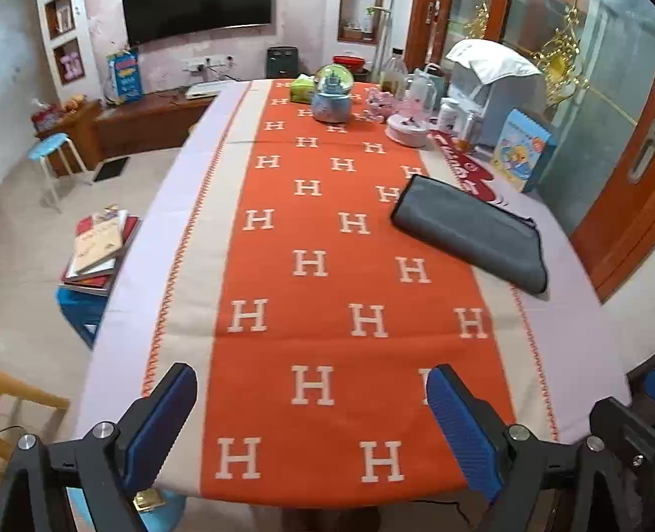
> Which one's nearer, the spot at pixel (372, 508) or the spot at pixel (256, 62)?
the spot at pixel (372, 508)
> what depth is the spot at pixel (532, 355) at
approx. 36.8 centimeters
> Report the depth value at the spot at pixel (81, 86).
approx. 160.0 centimeters
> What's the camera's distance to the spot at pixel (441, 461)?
approx. 27.6 centimeters
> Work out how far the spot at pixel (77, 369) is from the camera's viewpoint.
approx. 95.3 centimeters
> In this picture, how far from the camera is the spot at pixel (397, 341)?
approx. 37.0 centimeters
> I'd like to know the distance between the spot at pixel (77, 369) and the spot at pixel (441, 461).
approx. 141.1 centimeters
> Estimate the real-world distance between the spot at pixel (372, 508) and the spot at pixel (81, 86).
approx. 330.7 centimeters
